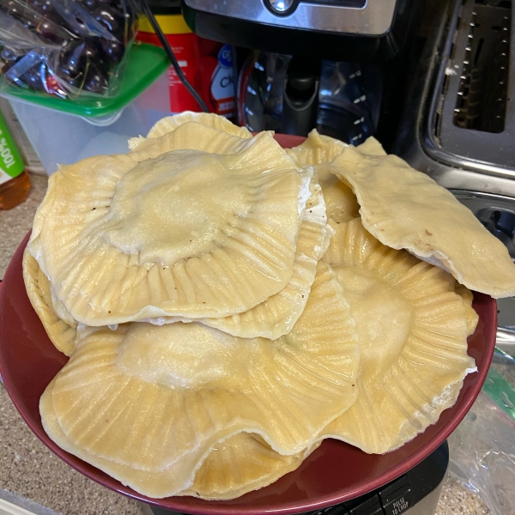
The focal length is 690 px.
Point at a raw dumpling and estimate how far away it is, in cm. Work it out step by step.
Position in the image: (200, 391)
Edge pixels: (45, 427), (357, 355)
Size in pixels = √((357 − 45)² + (427 − 355)²) = 320 px
Real size ≈ 16.1 cm
Depth = focal length × real size ÷ size in pixels = 690 × 16.1 ÷ 320 = 34.7 cm
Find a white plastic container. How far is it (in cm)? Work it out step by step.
Position in the image: (90, 131)
Edge pixels: (30, 140), (169, 111)
Size in pixels = √((169 − 30)² + (140 − 111)²) = 142 px
Real size ≈ 11.7 cm
Depth = focal length × real size ÷ size in pixels = 690 × 11.7 ÷ 142 = 56.9 cm
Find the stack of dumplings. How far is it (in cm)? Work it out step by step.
Position in the image: (250, 305)
Edge pixels: (44, 325), (514, 277)
Size in pixels = √((514 − 44)² + (325 − 277)²) = 472 px
Real size ≈ 24.7 cm
Depth = focal length × real size ÷ size in pixels = 690 × 24.7 ÷ 472 = 36.1 cm
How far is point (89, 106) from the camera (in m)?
0.501
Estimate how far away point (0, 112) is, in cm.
56.7
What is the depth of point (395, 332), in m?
0.371
